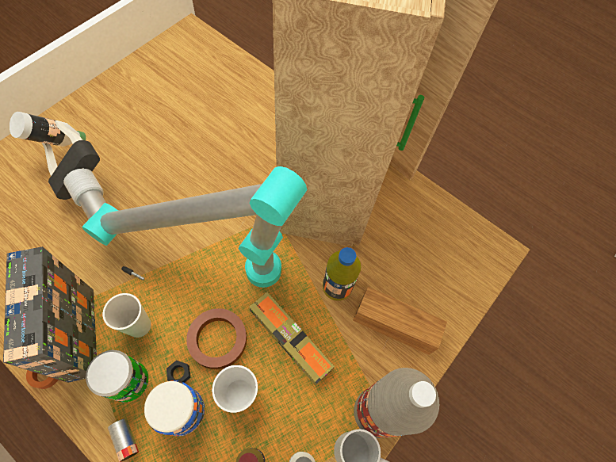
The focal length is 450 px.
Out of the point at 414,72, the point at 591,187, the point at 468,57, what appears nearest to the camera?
the point at 414,72

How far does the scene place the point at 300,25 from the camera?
50.4cm

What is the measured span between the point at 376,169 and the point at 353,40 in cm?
24.8

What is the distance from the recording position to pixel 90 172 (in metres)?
0.917

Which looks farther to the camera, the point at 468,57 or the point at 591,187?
the point at 591,187

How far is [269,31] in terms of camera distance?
219.2 centimetres

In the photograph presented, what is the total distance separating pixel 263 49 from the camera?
7.014ft

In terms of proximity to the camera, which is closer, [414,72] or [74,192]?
[414,72]

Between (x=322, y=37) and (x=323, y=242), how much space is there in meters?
0.539

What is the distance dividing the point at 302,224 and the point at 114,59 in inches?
27.13

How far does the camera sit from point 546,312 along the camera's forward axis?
1.644 metres

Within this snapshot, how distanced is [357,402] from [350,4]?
65.0 centimetres

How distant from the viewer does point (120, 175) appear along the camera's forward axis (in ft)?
3.412

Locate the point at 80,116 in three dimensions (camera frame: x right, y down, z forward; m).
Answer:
(-0.551, -0.277, 1.105)

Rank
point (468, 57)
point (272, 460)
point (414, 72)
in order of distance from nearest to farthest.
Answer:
point (414, 72)
point (468, 57)
point (272, 460)

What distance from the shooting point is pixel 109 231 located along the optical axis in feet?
2.795

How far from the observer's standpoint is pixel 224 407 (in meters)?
0.767

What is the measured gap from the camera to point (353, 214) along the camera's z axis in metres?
0.861

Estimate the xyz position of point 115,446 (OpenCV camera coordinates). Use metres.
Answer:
(-0.327, 0.367, 0.775)

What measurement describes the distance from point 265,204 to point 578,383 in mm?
1464

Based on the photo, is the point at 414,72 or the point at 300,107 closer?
the point at 414,72

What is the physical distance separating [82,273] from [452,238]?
79.1cm

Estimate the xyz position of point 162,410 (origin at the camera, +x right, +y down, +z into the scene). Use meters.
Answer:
(-0.231, 0.286, 0.728)
